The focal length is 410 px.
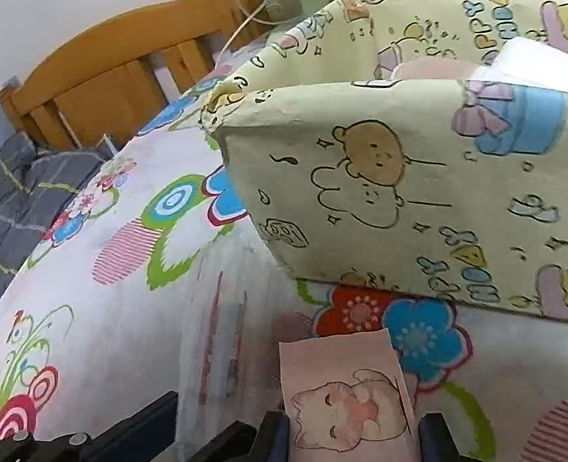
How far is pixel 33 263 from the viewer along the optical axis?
32.4cm

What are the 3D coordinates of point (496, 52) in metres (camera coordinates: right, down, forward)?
(0.114, -0.110, 0.199)

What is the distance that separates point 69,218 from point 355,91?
0.33 meters

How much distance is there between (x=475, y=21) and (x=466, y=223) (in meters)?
0.15

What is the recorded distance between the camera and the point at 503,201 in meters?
0.11

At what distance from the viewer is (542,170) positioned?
9.4cm

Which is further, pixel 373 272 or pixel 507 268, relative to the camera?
pixel 373 272

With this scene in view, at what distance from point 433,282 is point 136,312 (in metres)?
0.16

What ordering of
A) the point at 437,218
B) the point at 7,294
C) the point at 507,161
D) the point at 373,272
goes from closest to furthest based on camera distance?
1. the point at 507,161
2. the point at 437,218
3. the point at 373,272
4. the point at 7,294

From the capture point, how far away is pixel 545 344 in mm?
132

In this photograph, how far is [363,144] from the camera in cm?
11.5

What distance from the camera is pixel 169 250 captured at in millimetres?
254

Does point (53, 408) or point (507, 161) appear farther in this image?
point (53, 408)

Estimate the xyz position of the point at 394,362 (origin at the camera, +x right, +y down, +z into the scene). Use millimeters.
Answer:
(35, 42, 123)

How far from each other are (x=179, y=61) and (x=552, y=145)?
0.78 m

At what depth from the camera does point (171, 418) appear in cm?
13.9

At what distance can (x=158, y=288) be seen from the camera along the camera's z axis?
23.1cm

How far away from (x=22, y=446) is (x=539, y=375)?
0.642 ft

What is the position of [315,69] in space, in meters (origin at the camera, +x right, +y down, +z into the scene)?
(0.012, -0.079, 0.189)

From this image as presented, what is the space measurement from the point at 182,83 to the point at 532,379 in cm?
81.1

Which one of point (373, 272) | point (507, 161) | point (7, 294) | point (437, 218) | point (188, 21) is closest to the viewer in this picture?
point (507, 161)

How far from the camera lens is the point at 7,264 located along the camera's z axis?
31.19 inches

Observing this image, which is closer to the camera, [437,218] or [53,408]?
[437,218]
